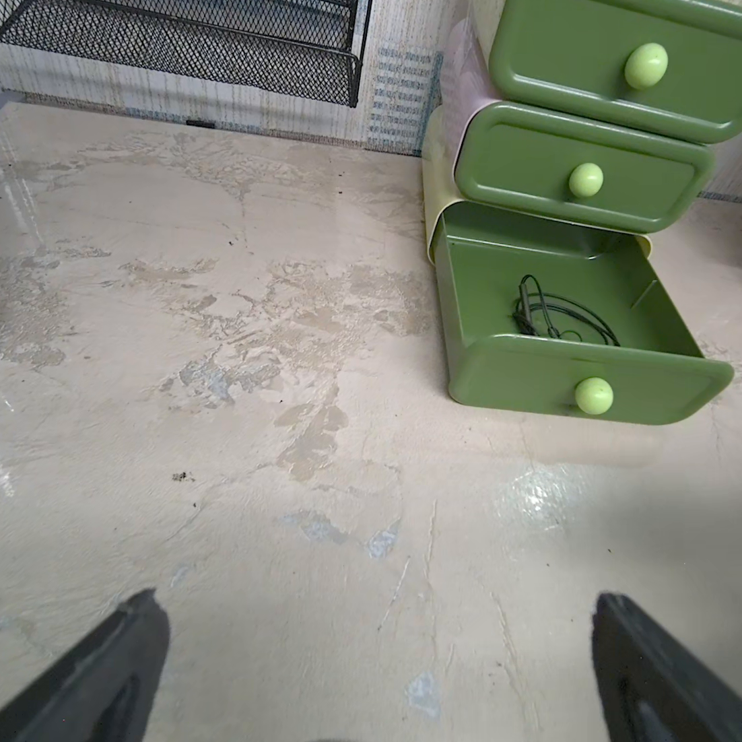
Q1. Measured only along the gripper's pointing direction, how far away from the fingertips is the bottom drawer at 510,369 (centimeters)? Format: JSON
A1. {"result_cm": 20.5}

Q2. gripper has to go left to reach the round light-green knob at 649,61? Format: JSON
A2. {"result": false}

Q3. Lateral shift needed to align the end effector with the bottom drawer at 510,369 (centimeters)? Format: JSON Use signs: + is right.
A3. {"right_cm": 8.5}

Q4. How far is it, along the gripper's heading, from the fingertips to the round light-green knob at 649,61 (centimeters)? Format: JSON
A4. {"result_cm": 26.4}

